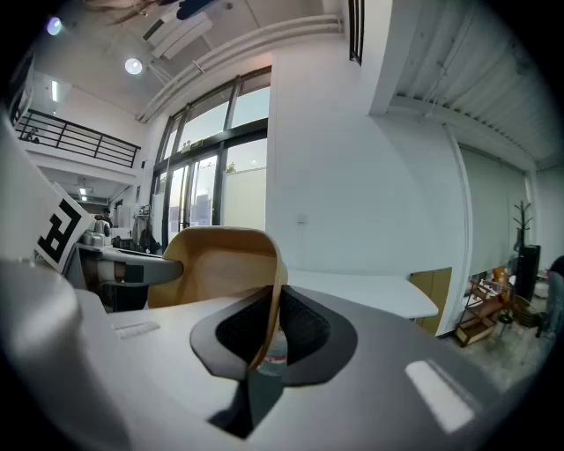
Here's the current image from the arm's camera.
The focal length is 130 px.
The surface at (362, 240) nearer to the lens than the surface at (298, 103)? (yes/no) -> yes
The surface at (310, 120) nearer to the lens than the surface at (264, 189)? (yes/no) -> yes
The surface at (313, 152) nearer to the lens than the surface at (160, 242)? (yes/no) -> yes
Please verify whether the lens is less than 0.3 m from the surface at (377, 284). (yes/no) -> no
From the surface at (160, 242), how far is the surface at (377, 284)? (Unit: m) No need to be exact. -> 3.8 m
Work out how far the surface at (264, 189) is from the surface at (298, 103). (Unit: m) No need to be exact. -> 1.2 m
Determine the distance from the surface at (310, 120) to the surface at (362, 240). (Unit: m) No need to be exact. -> 1.3 m
